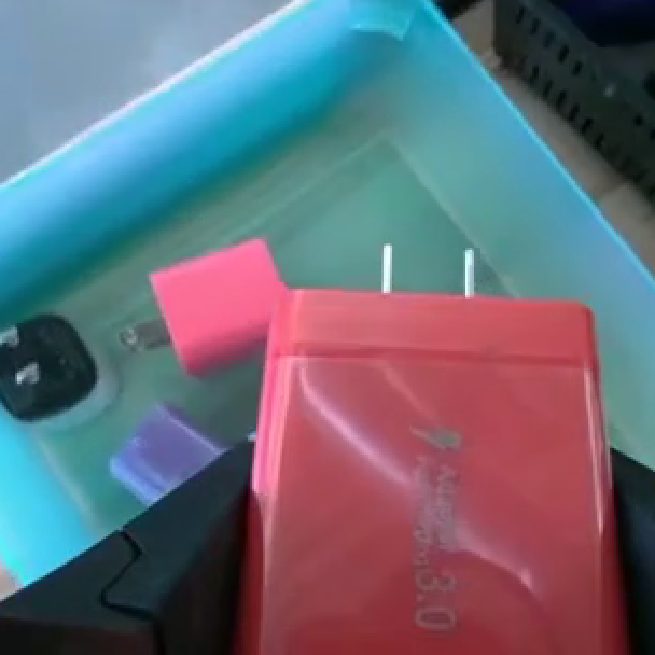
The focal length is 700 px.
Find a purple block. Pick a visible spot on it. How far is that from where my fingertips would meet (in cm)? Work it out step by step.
Where the fingertips would meet: pixel (411, 488), depth ~ 11.0 cm
Purple block: pixel (166, 449), depth ~ 22.5 cm
Ahead = object depth - fingertip depth = 22.5 - 11.0 = 11.5 cm
Right of the fingertips ~ -6.8 cm
Down from the fingertips ~ 0.8 cm
Total distance = sqrt(ahead**2 + right**2 + down**2) = sqrt(11.5**2 + (-6.8)**2 + 0.8**2) = 13.4 cm
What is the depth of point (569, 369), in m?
0.090
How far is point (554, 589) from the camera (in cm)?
7.9
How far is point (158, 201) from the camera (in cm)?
25.1
